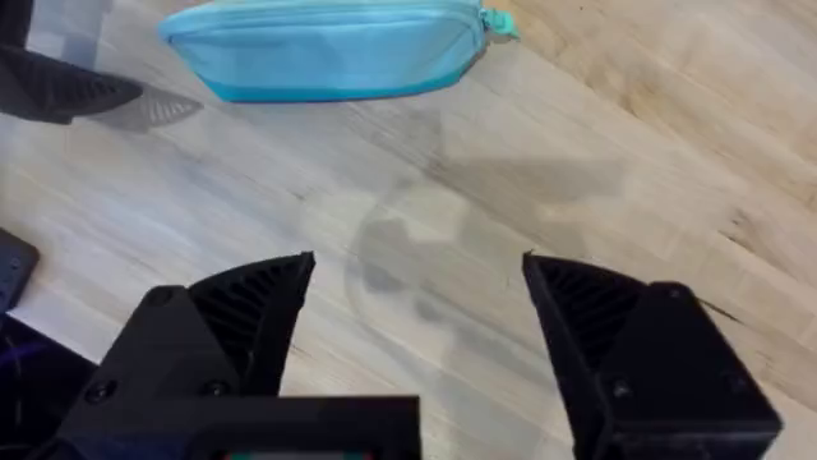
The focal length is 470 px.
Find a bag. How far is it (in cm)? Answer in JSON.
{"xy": [271, 50], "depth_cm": 32.6}
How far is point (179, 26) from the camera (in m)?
0.319
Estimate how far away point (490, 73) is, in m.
0.399
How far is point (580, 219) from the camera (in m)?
0.413
